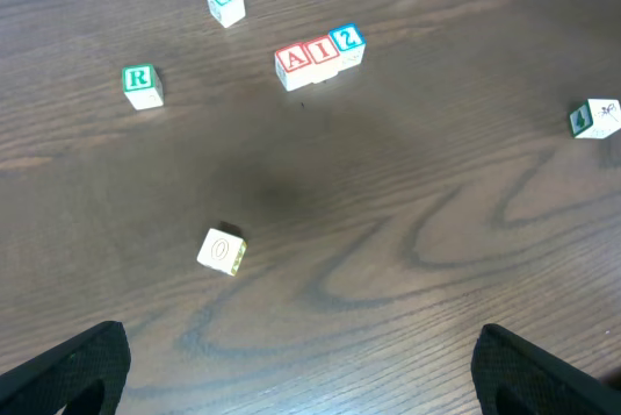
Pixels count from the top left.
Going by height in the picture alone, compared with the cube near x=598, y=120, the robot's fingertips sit lower.
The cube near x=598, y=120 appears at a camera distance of 362 millimeters.
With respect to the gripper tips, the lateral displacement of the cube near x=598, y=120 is 291 millimeters to the right.
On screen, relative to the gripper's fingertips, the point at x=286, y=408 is lower.
